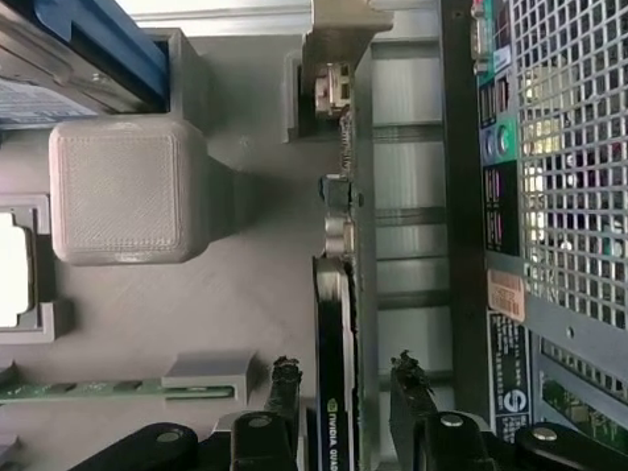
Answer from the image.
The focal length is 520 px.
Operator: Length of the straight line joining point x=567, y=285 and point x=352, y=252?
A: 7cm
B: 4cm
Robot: A
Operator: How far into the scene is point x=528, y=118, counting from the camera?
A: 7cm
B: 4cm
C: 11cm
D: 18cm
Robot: D
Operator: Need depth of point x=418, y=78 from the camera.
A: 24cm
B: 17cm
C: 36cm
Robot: A
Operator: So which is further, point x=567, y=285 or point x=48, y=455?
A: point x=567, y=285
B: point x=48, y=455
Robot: B
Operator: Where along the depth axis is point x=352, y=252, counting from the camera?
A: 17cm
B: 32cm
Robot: A
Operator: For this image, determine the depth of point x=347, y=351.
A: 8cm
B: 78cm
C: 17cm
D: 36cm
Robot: C
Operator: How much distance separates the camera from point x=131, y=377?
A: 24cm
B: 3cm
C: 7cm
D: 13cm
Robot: A
